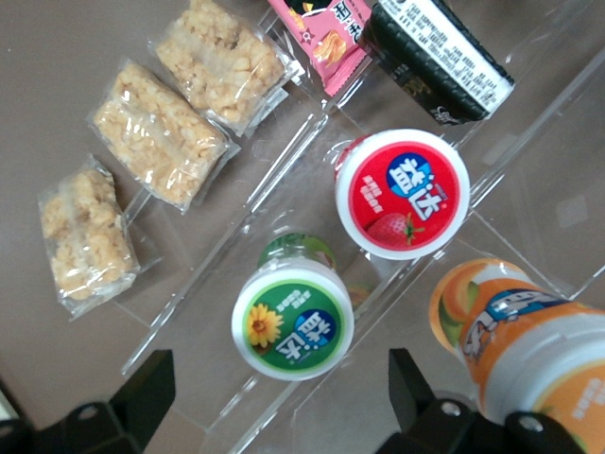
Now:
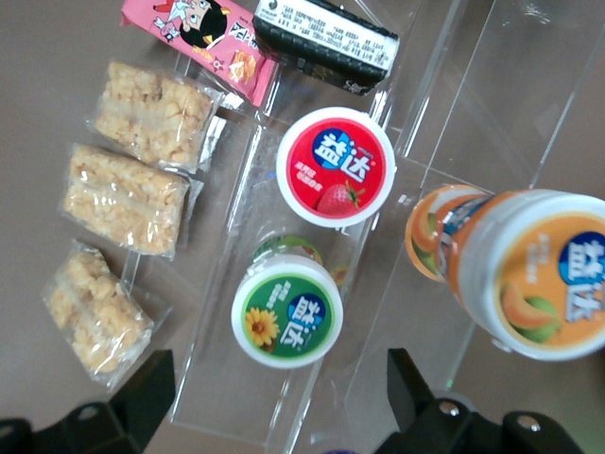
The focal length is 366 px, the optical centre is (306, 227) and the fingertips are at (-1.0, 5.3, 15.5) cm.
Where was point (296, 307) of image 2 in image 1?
[306, 320]
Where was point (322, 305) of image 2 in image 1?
[334, 328]
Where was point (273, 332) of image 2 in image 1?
[272, 336]
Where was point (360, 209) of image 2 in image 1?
[411, 247]
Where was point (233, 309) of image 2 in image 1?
[241, 298]
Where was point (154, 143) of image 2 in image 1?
[211, 90]
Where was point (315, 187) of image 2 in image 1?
[374, 208]
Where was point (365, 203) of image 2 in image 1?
[418, 243]
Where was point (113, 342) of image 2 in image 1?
[94, 273]
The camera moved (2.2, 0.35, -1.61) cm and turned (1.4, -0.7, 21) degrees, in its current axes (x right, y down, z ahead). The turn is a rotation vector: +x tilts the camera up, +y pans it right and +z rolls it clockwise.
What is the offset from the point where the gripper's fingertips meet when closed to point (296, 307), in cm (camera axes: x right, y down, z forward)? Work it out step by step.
Same point in image 1: (306, 320)
Lens distortion: small
With the camera's turn undone = (306, 320) rotated by (-1.4, 0.7, -21) degrees = (346, 322)
Parallax in x = 346 - 296 = 50 px
Pixels from centre = 346 - 306 = 40 px
Depth = (focal length * move right - pixels from centre * move ahead) / parallax = (366 * 2.2 - 40 * (-1.61)) / 50 = (805.2 - (-64.4)) / 50 = 869.6 / 50 = 17.4 cm
Right of the camera = (x - centre x) * depth / focal length = (296 - 306) * 17.4 / 366 = -0.5 cm
Down from the camera = (y - centre y) * depth / focal length = (307 - 227) * 17.4 / 366 = 3.8 cm
From the fingertips = (right, down, depth) - fingertips = (-0.5, 3.8, 17.4) - (-1.0, 5.3, 15.5) = (0.5, -1.5, 1.9) cm
Is that point where the fingertips would close? no
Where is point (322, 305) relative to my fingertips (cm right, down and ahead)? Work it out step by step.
Same point in image 1: (334, 328)
Lens distortion: small
With the camera's turn undone = (334, 328) rotated by (-1.4, 0.7, -21) degrees = (375, 320)
Parallax in x = 375 - 322 = 53 px
Pixels from centre = 375 - 306 = 69 px
Depth = (focal length * move right - pixels from centre * move ahead) / parallax = (366 * 2.2 - 69 * (-1.61)) / 53 = (805.2 - (-111.09)) / 53 = 916.29 / 53 = 17.3 cm
Right of the camera = (x - centre x) * depth / focal length = (322 - 306) * 17.3 / 366 = 0.8 cm
Down from the camera = (y - centre y) * depth / focal length = (305 - 227) * 17.3 / 366 = 3.7 cm
From the fingertips = (right, down, depth) - fingertips = (0.8, 3.7, 17.3) - (-1.0, 5.3, 15.5) = (1.8, -1.6, 1.8) cm
Is that point where the fingertips would close? no
